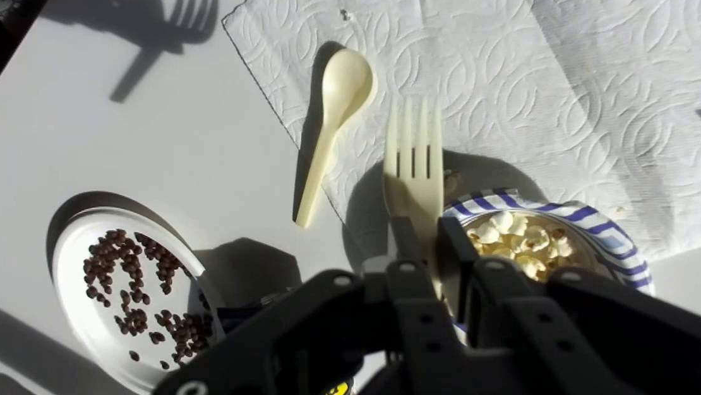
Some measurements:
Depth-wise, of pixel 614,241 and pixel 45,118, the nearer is pixel 614,241.
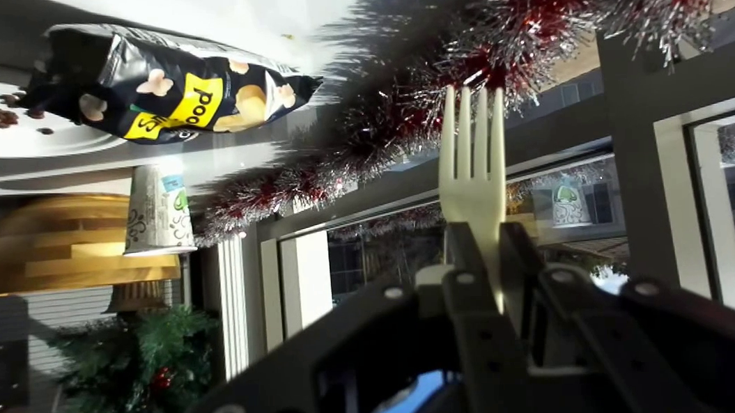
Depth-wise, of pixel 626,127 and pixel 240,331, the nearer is pixel 626,127.
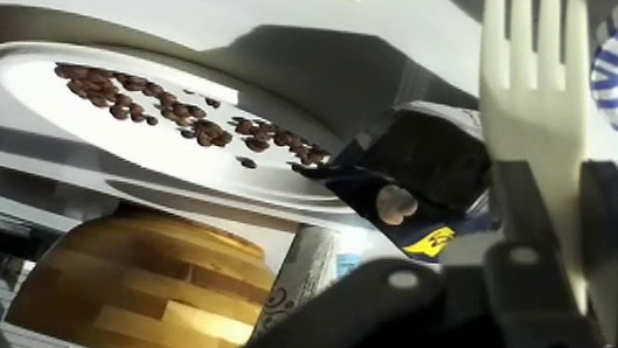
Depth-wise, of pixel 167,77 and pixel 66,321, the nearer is pixel 167,77.
